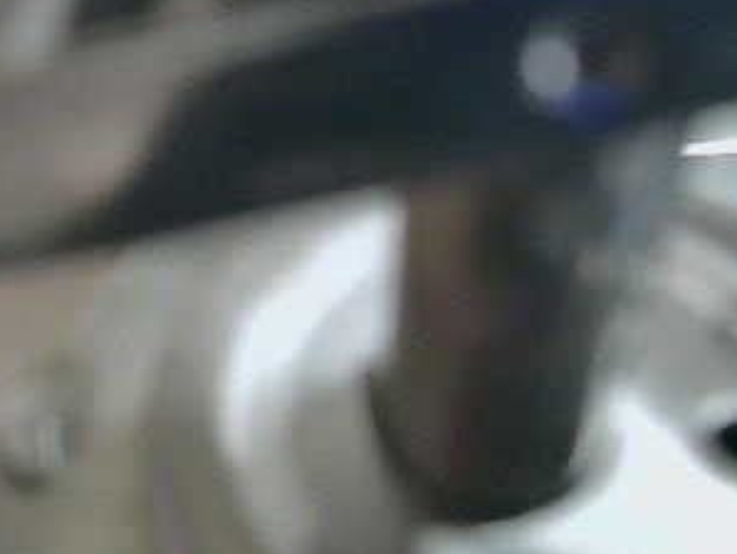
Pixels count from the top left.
Prompt: Which of pixel column 414, row 471 and pixel column 147, row 1 is at the greater distance from the camera?
[A] pixel column 414, row 471 [B] pixel column 147, row 1
Response: A

Prompt: Is pixel column 369, row 147 farther from the camera than pixel column 377, row 310, or is it the other way around?
[A] pixel column 377, row 310 [B] pixel column 369, row 147
Response: A

Prompt: For the log: distance between pixel column 562, row 317 and pixel column 377, row 310?
[A] 4 cm [B] 9 cm [C] 6 cm
Response: A

Prompt: How far away does pixel column 25, row 545 sit from the point where this was shot?
[A] 30 cm [B] 61 cm [C] 15 cm
Response: C

Prompt: How far does pixel column 562, row 317 lie from the point of view of this shot?
[A] 13 cm [B] 9 cm [C] 6 cm
Response: A

Prompt: Where along the depth axis is pixel column 493, row 206, counting from the camera?
[A] 8 cm [B] 12 cm [C] 5 cm
Response: B

